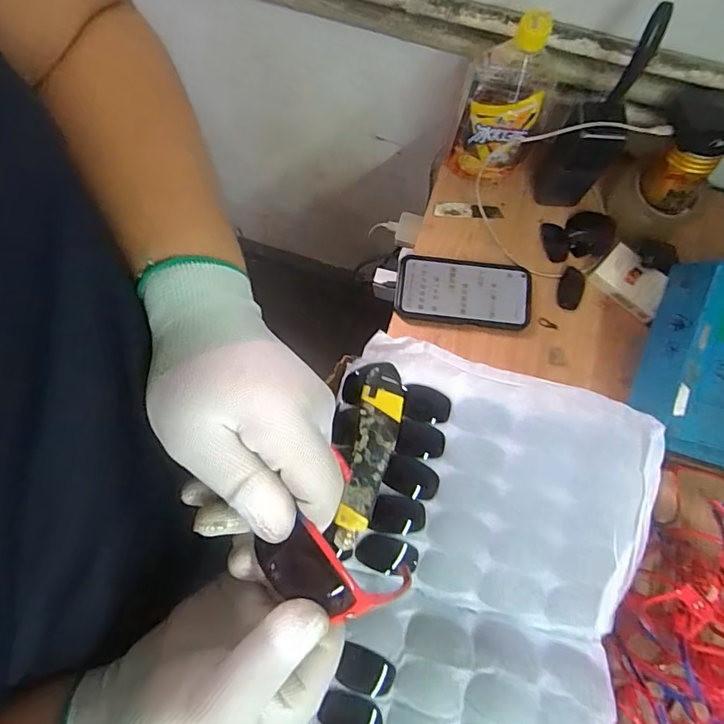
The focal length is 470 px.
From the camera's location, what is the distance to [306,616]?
20.3 centimetres

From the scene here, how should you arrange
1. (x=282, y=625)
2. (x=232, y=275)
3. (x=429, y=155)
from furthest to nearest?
1. (x=429, y=155)
2. (x=232, y=275)
3. (x=282, y=625)

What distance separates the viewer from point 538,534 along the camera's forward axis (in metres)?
0.42

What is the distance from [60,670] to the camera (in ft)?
0.81

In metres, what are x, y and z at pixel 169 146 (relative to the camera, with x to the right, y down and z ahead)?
(-0.106, -0.119, 0.256)

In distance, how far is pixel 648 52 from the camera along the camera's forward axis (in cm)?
45.4

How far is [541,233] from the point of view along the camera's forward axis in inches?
24.05

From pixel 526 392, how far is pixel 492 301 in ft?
0.55

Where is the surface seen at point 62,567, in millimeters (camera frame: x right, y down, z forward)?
(-144, 99, 224)

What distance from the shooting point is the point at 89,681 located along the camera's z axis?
0.24 metres

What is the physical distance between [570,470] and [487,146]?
1.232 feet

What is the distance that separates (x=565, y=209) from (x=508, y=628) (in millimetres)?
502

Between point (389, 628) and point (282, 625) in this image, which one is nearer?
point (282, 625)

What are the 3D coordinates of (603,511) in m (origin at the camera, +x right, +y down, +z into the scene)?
(0.213, 0.133, 0.412)

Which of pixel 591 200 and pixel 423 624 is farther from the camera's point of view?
pixel 591 200

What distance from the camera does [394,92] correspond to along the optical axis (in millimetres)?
655

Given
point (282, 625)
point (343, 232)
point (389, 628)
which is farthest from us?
point (343, 232)

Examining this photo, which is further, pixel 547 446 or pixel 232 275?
pixel 547 446

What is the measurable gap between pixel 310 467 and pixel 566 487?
316 mm

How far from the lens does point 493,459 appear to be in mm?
438

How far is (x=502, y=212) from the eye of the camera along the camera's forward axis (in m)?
0.62

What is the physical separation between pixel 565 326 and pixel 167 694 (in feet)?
1.78

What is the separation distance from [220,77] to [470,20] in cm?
41.7
